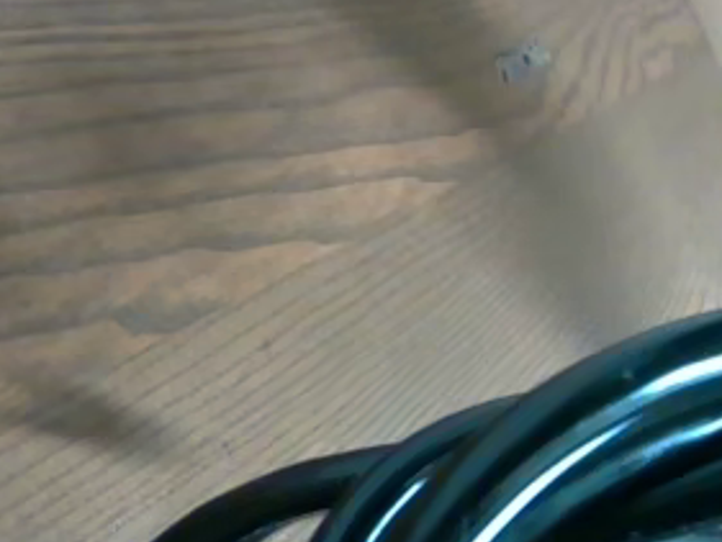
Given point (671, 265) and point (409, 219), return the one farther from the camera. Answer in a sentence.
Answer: Looking at point (671, 265) and point (409, 219), the one further back is point (671, 265).
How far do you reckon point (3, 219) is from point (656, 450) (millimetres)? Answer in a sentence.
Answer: The actual distance between point (3, 219) and point (656, 450) is close to 174 mm.
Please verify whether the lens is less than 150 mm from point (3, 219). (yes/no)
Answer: no
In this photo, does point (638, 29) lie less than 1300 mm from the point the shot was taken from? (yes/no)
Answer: yes
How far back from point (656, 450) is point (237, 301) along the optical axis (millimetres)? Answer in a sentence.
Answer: Relative to the camera, point (237, 301) is deeper than point (656, 450) by 182 mm.
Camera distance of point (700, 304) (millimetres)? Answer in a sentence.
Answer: The range from the camera to point (700, 304) is 625 mm.
